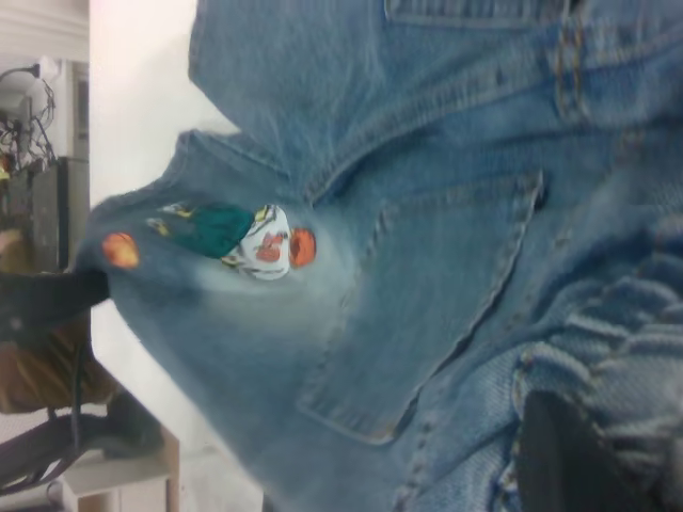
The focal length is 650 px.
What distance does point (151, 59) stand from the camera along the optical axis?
0.634 meters

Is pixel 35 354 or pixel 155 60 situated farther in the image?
pixel 35 354

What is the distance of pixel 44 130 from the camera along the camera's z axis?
176.7 centimetres

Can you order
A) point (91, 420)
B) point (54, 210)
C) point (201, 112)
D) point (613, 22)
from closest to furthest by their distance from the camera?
1. point (613, 22)
2. point (201, 112)
3. point (54, 210)
4. point (91, 420)

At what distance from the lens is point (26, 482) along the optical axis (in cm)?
205.2

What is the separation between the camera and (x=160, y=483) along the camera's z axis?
2858 millimetres

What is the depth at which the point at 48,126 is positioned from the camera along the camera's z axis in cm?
173.1

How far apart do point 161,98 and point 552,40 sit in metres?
0.464

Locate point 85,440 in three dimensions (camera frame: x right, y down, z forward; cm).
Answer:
(-81.8, 58.5, 214.6)

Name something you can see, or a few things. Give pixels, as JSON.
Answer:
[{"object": "bunched elastic", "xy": [629, 341]}]

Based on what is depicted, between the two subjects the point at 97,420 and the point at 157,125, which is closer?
the point at 157,125

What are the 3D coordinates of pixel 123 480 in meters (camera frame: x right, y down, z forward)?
(-0.909, 0.938, 2.804)

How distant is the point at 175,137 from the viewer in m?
0.588

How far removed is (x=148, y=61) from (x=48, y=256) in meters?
1.213

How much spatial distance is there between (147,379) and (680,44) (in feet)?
2.014

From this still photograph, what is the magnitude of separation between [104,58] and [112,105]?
0.069 metres

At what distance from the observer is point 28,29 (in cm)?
92.2

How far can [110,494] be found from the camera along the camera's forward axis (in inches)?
109.40
